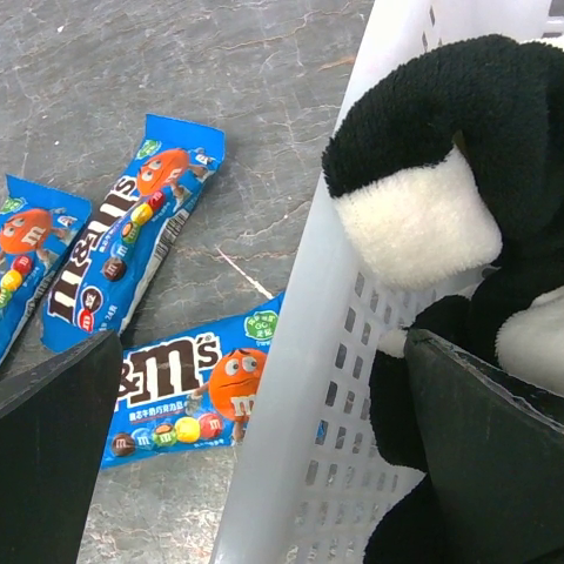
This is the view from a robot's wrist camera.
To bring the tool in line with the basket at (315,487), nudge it right.
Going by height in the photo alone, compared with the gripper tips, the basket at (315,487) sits lower.
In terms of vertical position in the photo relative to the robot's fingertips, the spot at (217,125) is further up.
